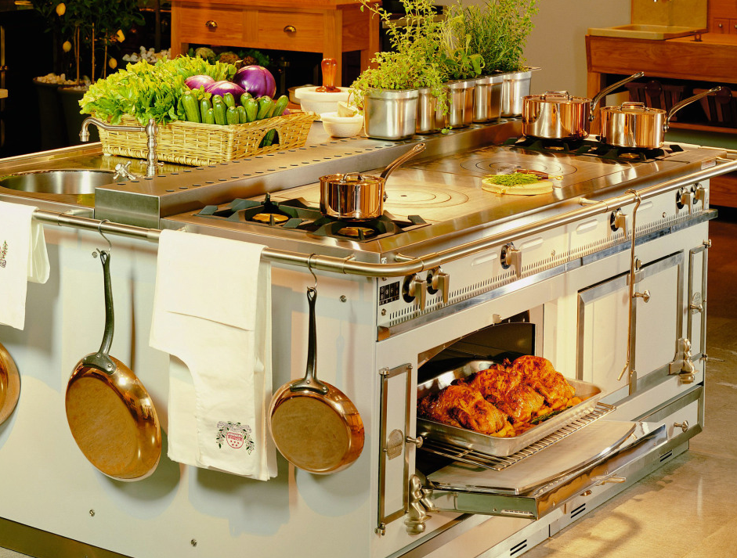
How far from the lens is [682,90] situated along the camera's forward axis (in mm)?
7953

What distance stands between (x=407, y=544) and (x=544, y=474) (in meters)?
0.36

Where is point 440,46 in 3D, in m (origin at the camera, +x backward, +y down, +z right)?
(-4.16, -0.74, 0.23)

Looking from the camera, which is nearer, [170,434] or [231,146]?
[170,434]

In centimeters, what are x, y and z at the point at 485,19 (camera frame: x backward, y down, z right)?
(-433, -86, 39)

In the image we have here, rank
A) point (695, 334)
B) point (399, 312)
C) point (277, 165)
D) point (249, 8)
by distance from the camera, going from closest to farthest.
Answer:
point (399, 312)
point (277, 165)
point (695, 334)
point (249, 8)

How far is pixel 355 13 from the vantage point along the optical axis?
22.1ft

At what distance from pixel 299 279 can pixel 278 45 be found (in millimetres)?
4135

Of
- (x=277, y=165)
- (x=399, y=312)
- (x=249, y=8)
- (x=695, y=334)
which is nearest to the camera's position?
(x=399, y=312)

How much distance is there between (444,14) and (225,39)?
2.87 metres

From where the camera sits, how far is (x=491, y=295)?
3160mm

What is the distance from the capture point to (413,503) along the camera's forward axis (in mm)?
2939

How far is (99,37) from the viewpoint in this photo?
7423 mm

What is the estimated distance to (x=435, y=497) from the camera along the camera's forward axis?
2943 mm

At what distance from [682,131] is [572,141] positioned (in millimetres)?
4076

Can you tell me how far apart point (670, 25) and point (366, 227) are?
18.5 ft

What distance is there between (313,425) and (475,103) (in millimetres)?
1801

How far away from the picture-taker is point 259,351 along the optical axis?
284 cm

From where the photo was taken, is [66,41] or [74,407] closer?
[74,407]

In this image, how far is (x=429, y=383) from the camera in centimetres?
343

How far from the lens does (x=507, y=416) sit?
126 inches

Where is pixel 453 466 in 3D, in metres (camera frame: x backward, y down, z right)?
(-3.09, 0.45, 0.20)

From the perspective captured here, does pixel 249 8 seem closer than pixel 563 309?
No
